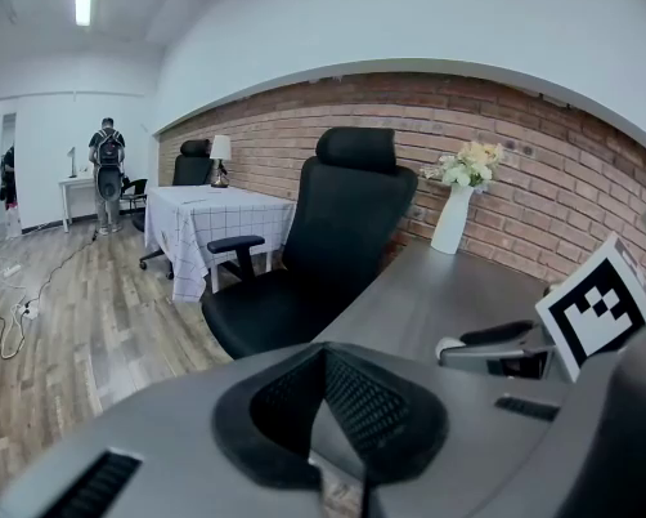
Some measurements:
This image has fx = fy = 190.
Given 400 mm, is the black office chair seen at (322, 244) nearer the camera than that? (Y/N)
N
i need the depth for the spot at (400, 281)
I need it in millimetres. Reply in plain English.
The spot at (400, 281) is at a depth of 349 mm.
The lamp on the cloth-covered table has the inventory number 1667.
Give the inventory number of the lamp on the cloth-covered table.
1667
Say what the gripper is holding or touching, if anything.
The gripper doesn't appear to be holding anything.
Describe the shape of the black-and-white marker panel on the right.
Flat and square
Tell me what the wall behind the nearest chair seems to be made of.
It seems to be made of brick.
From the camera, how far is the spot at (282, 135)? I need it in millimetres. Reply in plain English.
The estimated depth of the spot at (282, 135) from the camera is 1009 mm.
